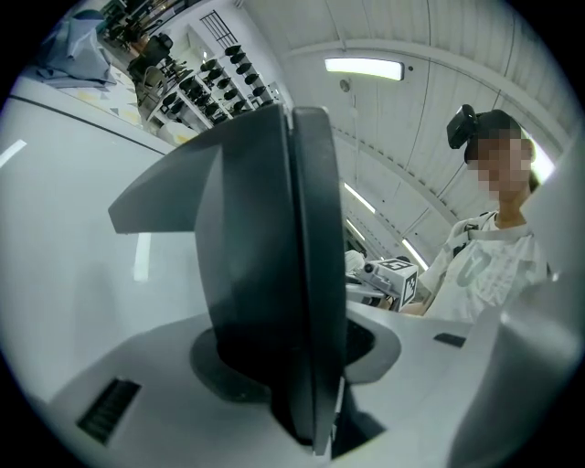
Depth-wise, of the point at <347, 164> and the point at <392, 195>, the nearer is the point at <392, 195>.
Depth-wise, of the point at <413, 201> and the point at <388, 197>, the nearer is the point at <413, 201>.
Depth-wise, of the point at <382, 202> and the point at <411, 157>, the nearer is the point at <411, 157>.
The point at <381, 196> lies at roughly 308 centimeters from the camera.
